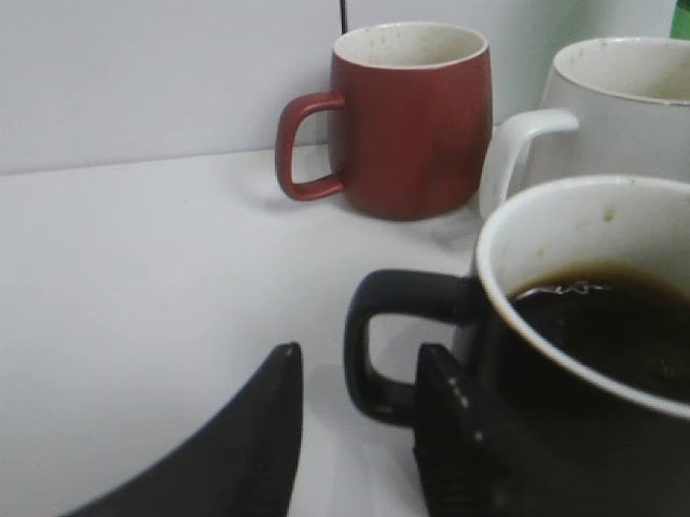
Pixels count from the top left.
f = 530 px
Q1. From this vantage point, how far off is pixel (505,406)? Answer in inches. Round it.
A1. 5 inches

Q2. In this photo, does the black cup at (588,355) lie less than 10 inches from the point the shot was taken from?
A2. yes

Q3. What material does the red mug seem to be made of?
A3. Glazed ceramic

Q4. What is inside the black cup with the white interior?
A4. A dark brown liquid

Q5. So how far is the black cup at (588,355) from pixel (51,245)? Answer in inches. Round it.
A5. 10 inches

Q6. What's the depth to pixel (165,444)? Answer in inches. Round it.
A6. 7 inches

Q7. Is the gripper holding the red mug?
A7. No, the red mug is standing free of the gripper.

